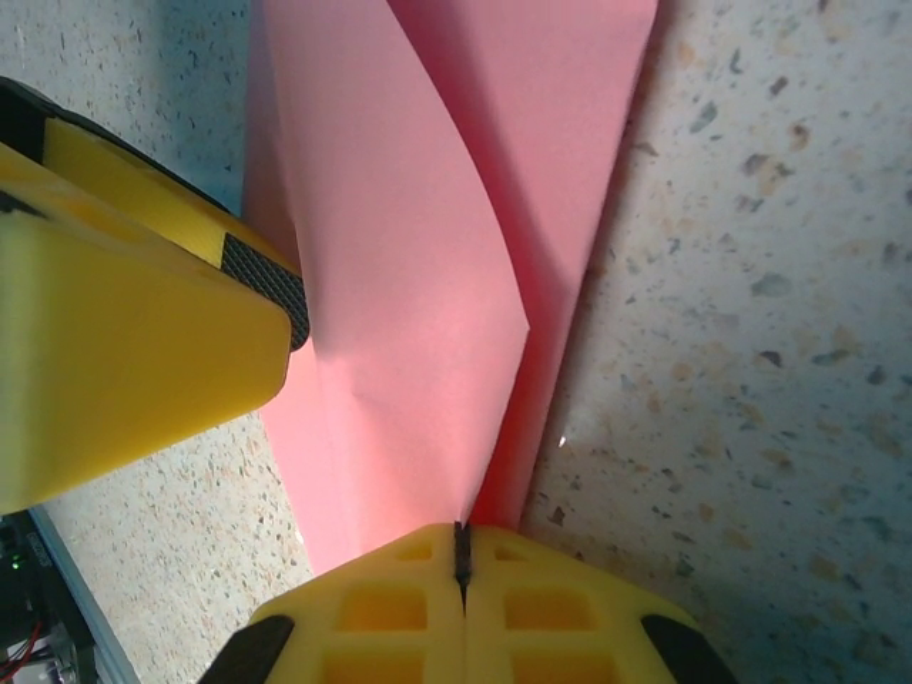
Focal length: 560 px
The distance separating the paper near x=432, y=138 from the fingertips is 6.8 cm.
